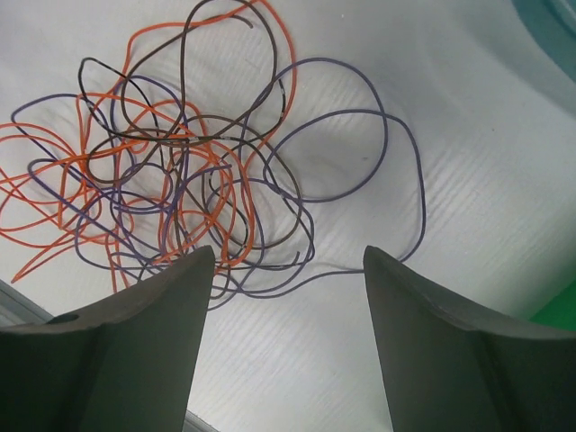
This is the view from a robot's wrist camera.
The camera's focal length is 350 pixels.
[request] Would the spot at (79,220) be farther from the viewpoint than the spot at (546,56)?
[reply] Yes.
[request] If I'm looking through this camera, how far away is the spot at (535,158), in millimeters?
[reply] 186 mm, roughly.
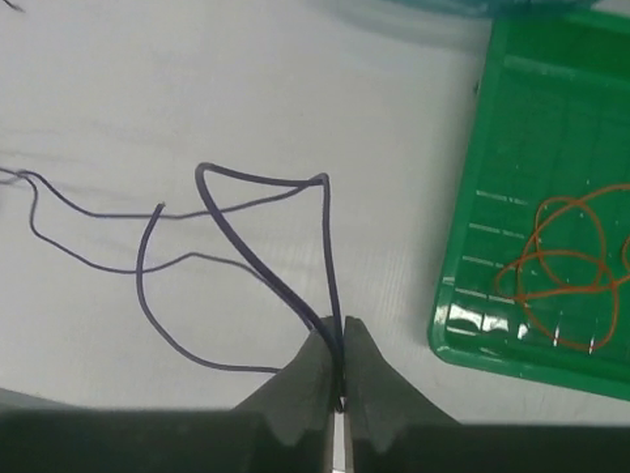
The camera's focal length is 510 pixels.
[request] Would the spot at (315,409) be farther from the viewpoint than the spot at (481,332)?
[reply] No.
[request] If I'm looking through this camera, how far away is the spot at (114,247), in millimeters?
[reply] 407 mm, roughly.
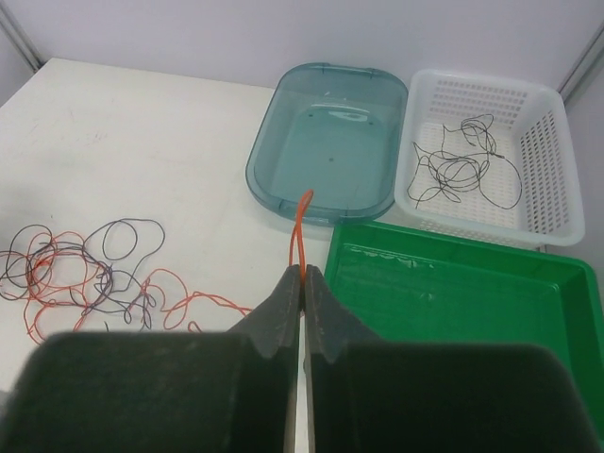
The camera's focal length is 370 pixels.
[request] Would the spot at (442,271) be farther from the viewpoint than the spot at (114,162)?
[reply] No.
[request] If I'm looking through this camera, how far away is the spot at (201,245), in millimeters?
[reply] 621 mm, roughly.
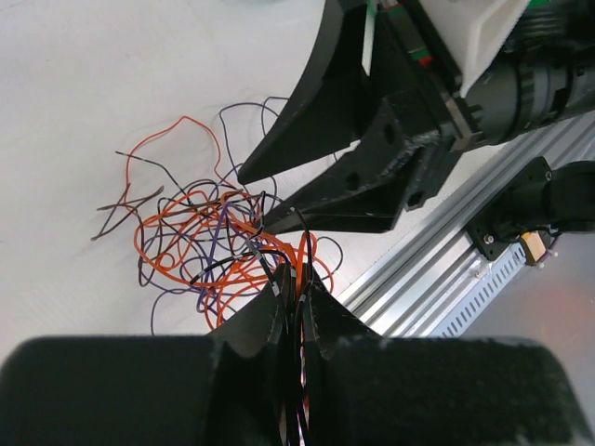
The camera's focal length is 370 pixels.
[request] Would the spot at (350,238) be farther from the viewpoint than the spot at (107,192)?
[reply] Yes.
[request] If I'm looking through this camera, how far away is the spot at (223,19), in millimeters?
[reply] 419 mm, roughly.
